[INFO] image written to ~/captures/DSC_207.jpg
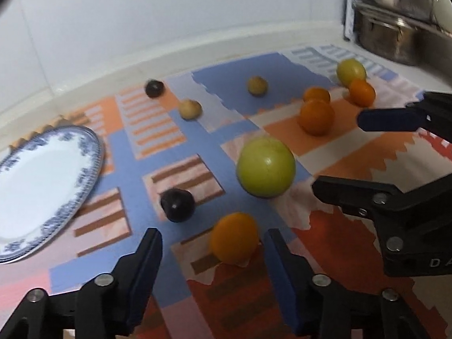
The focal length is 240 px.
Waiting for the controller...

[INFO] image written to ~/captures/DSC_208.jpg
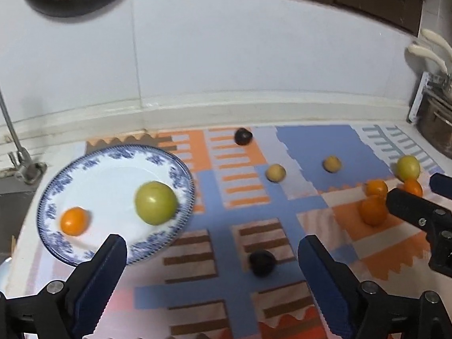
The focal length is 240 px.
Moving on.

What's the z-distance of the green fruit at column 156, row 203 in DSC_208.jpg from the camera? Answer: 0.249m
